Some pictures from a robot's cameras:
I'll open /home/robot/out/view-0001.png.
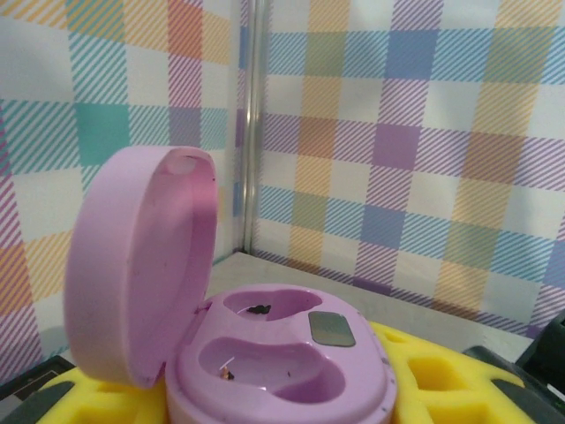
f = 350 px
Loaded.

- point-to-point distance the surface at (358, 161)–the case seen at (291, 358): 28.8 inches.
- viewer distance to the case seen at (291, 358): 2.6 inches.
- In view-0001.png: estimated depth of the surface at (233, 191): 33.9 inches.
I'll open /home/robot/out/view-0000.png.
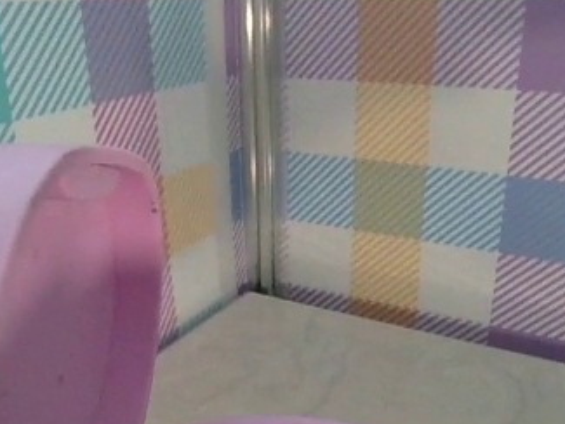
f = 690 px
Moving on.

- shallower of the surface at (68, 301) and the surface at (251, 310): The surface at (68, 301).
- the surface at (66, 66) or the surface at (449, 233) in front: The surface at (66, 66).
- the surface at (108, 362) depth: 3.6 inches.
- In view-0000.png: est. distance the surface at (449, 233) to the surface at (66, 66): 17.4 inches.
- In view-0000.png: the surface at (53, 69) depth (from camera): 22.8 inches.
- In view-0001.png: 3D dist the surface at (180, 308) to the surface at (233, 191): 31.0 inches.
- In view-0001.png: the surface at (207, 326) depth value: 2.8 inches.
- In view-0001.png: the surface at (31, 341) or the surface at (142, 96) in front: The surface at (31, 341).
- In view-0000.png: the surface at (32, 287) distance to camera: 2.8 inches.
